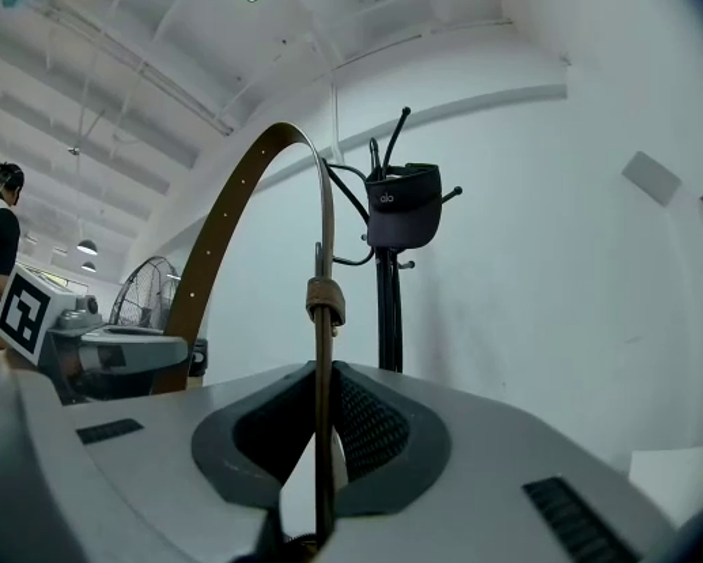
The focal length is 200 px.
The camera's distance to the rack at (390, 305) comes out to 43.2 cm.
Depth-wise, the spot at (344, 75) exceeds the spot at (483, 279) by 52.3 cm.
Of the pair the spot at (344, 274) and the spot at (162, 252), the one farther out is the spot at (162, 252).
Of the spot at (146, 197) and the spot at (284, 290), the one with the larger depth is the spot at (146, 197).
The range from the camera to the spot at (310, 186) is 104.7 cm.
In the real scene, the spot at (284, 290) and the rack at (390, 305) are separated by 66.2 cm, point to point.
